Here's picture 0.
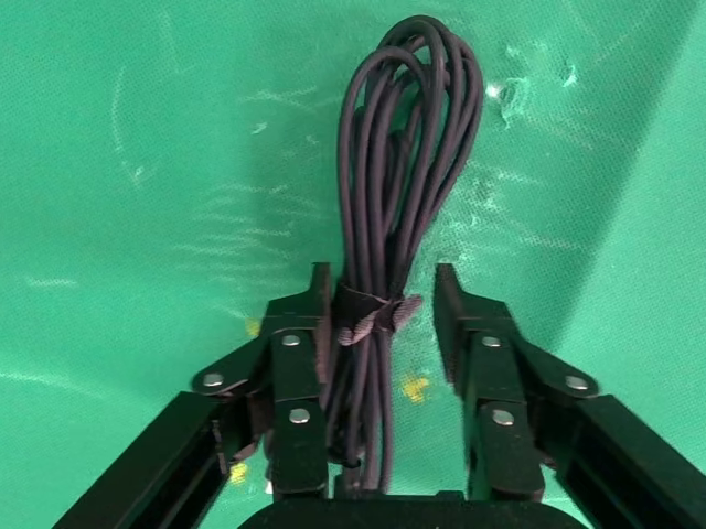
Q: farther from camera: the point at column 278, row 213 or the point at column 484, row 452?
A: point at column 278, row 213
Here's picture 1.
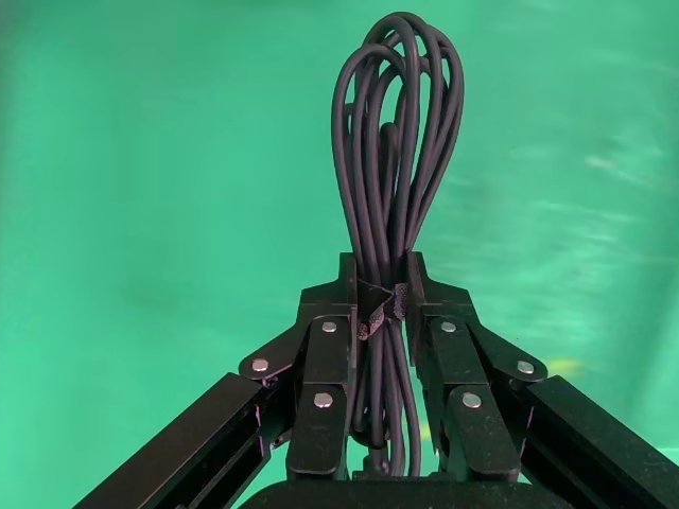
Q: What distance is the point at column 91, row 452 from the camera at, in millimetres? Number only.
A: 341
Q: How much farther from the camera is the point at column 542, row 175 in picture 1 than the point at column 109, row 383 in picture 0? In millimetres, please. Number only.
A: 57
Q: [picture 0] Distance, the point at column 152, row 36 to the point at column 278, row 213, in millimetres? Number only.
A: 74
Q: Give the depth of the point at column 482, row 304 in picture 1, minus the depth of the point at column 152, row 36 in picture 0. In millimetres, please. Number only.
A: 99
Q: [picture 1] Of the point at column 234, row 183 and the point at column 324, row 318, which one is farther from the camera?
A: point at column 234, row 183
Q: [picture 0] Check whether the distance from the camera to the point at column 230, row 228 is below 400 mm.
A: Yes
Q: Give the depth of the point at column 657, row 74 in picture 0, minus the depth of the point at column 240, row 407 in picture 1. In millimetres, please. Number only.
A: 68
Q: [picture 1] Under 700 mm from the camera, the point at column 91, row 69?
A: Yes
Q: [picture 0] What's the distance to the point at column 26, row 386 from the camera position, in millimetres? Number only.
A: 195
